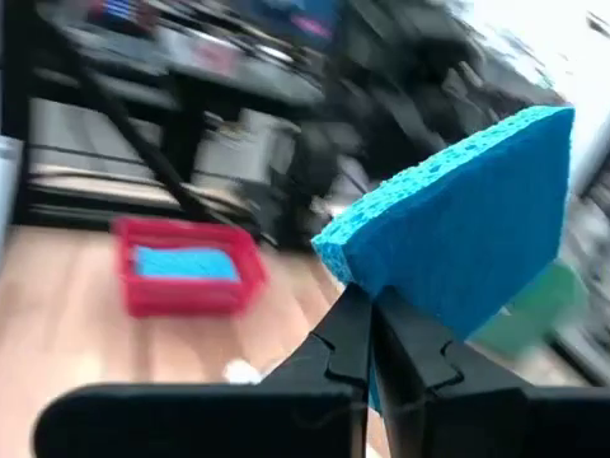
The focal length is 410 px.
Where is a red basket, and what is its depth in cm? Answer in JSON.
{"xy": [158, 297], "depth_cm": 41.2}
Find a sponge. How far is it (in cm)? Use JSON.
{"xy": [449, 235], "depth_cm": 11.8}
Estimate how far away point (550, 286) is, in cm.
65.3
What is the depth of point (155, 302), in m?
0.416
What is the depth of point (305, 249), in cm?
66.0
